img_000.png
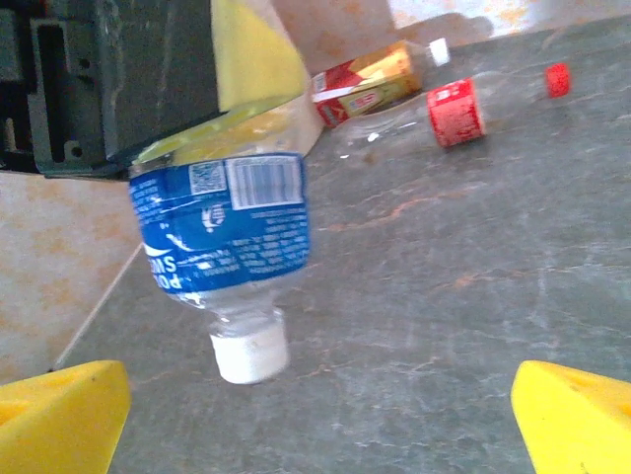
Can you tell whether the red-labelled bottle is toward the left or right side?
right
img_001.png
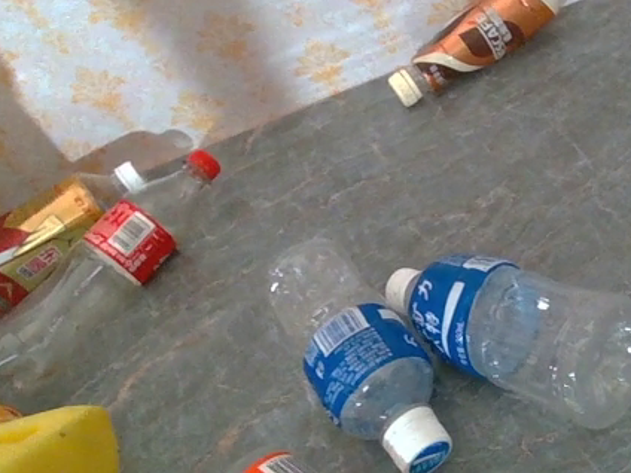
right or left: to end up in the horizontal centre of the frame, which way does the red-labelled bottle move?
right
